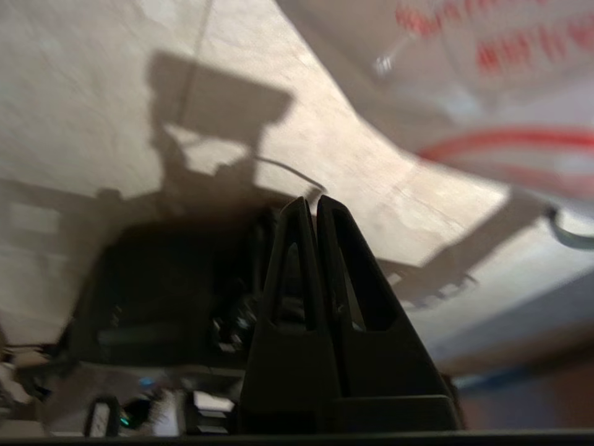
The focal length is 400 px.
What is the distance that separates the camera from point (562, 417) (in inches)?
42.55

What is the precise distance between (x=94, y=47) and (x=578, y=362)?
126.2cm

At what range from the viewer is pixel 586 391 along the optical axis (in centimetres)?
104.7

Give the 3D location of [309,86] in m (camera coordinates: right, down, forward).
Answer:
(0.012, -0.143, 0.431)

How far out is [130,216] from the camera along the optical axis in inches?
23.41

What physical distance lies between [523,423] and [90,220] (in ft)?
4.034

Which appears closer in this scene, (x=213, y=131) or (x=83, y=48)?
(x=83, y=48)

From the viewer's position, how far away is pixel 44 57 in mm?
389

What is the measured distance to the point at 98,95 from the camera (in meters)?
0.427

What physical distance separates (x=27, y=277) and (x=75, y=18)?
530 millimetres

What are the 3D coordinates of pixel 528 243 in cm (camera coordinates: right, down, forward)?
(38.5, 3.5, 70.3)

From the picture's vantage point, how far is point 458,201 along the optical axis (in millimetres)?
604

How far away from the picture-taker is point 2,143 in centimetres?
47.3

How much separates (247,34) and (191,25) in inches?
2.04

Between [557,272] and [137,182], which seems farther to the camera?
[557,272]

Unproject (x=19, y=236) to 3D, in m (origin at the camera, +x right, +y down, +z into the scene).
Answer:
(-0.436, 0.021, 0.618)

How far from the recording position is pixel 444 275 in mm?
773

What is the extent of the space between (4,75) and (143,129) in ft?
0.465

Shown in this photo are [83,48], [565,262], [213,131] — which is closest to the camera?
[83,48]

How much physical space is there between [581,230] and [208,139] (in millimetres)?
608

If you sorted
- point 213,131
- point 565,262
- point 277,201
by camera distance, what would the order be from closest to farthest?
point 213,131
point 277,201
point 565,262

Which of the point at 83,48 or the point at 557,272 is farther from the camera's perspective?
the point at 557,272

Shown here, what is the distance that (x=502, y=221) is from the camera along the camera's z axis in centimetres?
65.0
